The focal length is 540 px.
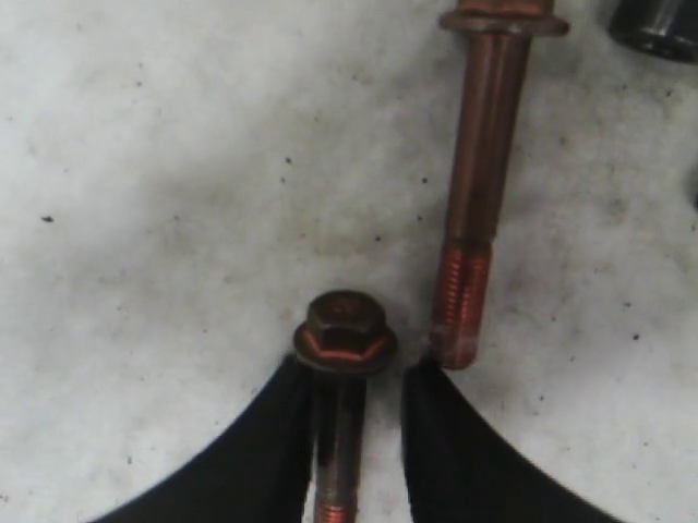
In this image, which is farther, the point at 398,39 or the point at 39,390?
the point at 39,390

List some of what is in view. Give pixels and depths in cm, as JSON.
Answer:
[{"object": "rusty bolt", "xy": [340, 332], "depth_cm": 10.0}]

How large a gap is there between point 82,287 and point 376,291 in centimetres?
5.9

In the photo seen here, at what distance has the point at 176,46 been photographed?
9.3cm

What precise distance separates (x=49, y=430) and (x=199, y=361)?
0.04 m

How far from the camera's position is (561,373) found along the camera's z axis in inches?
4.61

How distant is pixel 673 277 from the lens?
11.0cm

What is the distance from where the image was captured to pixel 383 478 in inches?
4.95

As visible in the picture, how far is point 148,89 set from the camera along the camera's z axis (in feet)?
0.31

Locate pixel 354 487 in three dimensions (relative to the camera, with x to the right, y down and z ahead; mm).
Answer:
(1, 55, 120)

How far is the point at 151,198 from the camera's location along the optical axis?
0.335ft

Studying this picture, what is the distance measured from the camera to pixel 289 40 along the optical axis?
9.3cm

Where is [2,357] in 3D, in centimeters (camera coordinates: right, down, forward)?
(-7.2, 2.5, 11.3)

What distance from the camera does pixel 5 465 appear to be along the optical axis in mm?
122

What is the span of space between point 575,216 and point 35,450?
0.13 metres
